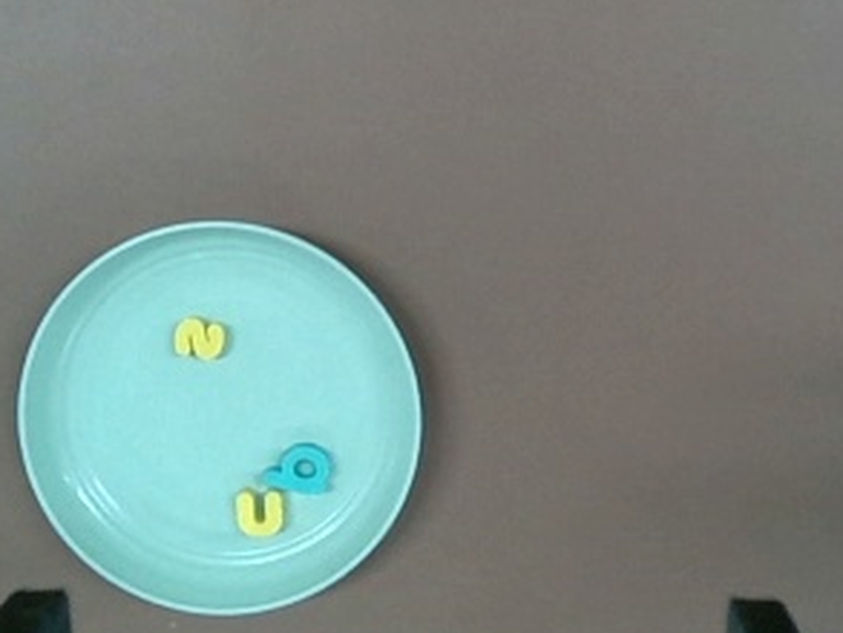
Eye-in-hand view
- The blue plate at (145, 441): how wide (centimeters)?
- 20.1 cm
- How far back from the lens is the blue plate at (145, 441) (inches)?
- 22.5 in
